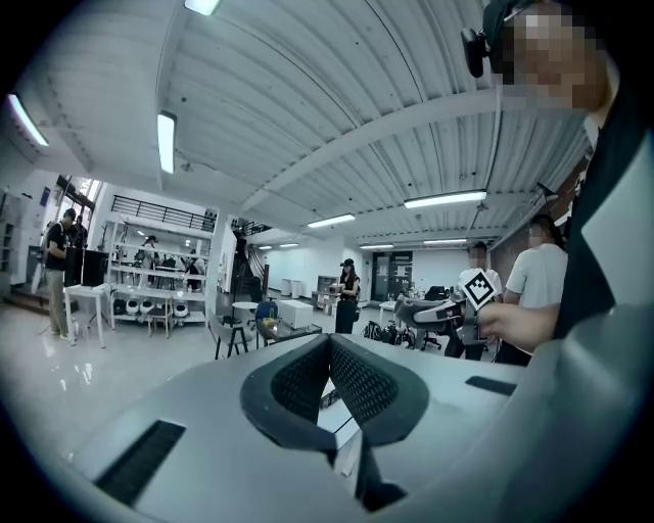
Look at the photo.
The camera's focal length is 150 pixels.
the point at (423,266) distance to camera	5305 millimeters
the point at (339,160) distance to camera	2092 millimeters
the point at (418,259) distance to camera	5439 millimeters
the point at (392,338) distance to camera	2700 millimeters
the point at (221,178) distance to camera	2481 millimeters
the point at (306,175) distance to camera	2503 millimeters
